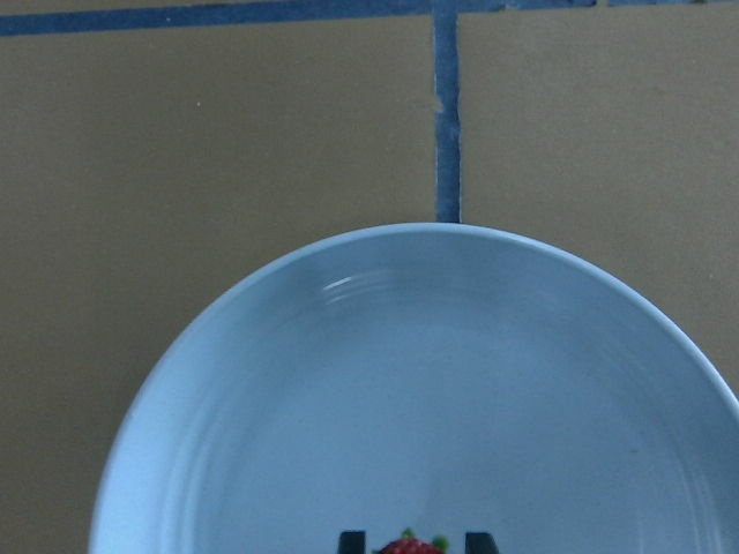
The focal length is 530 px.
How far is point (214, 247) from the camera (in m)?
0.201
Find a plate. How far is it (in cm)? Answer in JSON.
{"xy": [447, 380], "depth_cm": 18.3}
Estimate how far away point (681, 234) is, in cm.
18.9
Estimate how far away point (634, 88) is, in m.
0.200
